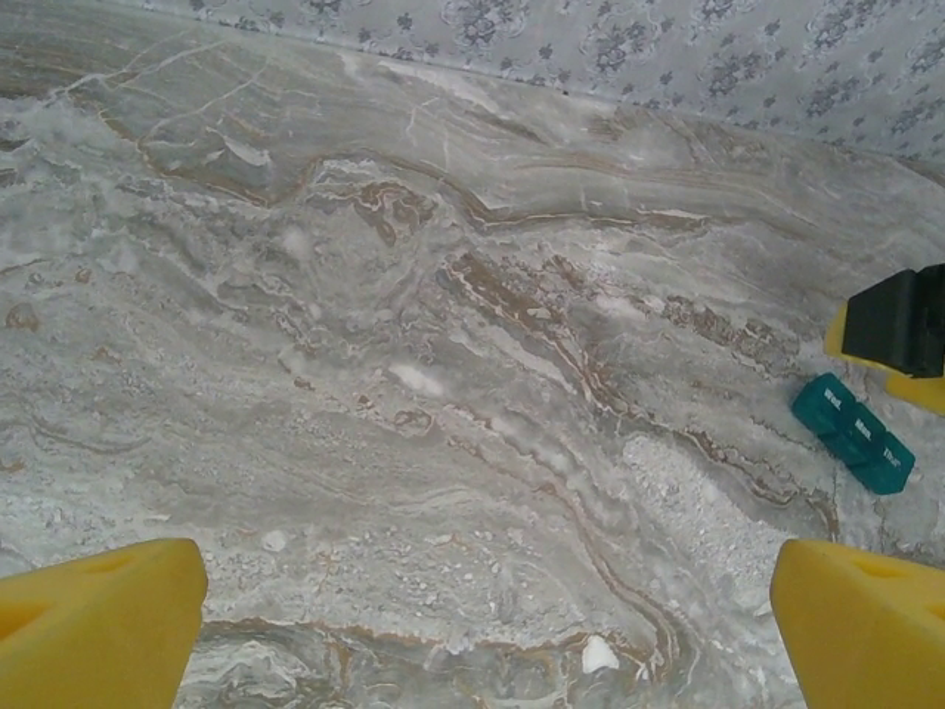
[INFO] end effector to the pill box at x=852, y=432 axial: 10.7in
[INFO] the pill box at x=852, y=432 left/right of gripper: Right
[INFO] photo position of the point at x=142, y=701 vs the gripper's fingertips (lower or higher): Lower
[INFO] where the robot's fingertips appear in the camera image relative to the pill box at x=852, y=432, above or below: Below
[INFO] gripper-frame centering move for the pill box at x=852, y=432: Right by 10.0in / down by 5.8in
